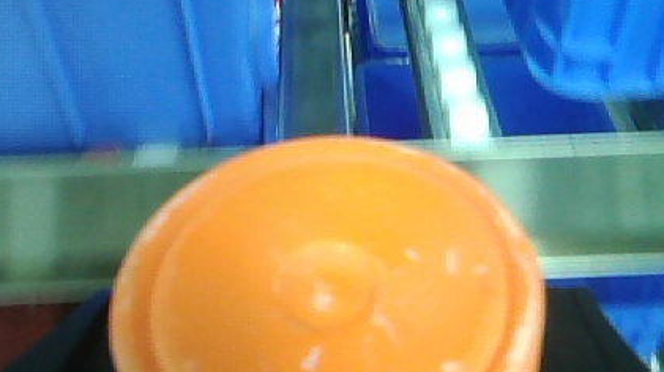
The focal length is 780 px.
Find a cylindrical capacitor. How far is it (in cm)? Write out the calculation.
Pixel: (328, 319)
Endpoints: (109, 334), (543, 334)
Span in pixels = 543 - 109 = 434 px
Physical span ≈ 4.8 cm
Distance from the camera = focal length × physical span / span in pixels = 780 × 4.8 / 434 = 8.6 cm
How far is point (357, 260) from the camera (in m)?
0.09
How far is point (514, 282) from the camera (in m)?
0.09
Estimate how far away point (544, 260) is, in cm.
39.8
